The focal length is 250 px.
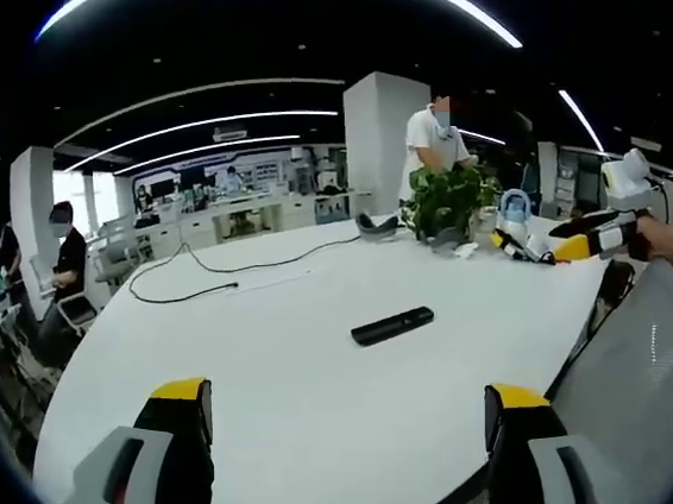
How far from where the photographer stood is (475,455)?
0.528 feet

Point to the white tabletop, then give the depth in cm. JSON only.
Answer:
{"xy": [293, 407], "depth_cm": 26.3}

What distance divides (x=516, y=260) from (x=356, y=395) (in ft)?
2.118

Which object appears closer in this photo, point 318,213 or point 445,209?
point 445,209

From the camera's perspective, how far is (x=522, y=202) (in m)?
0.699

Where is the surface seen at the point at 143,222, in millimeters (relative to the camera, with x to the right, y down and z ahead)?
(-2586, -413, 2608)

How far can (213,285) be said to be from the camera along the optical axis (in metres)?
0.645

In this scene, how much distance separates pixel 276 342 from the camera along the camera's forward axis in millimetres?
394

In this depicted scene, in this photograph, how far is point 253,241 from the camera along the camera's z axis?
1083mm

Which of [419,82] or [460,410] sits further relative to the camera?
[419,82]

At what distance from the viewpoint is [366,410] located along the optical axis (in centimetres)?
25.0

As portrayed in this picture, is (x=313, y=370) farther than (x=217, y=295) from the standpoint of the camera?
No

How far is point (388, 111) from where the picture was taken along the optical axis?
2779 millimetres

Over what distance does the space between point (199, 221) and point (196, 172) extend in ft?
10.319

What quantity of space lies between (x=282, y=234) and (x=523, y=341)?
1038 mm

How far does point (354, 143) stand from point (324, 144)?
6.123 feet

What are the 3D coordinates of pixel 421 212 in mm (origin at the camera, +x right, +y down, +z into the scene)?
(292, -139, 826)

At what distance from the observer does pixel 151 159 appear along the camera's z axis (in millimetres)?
4294
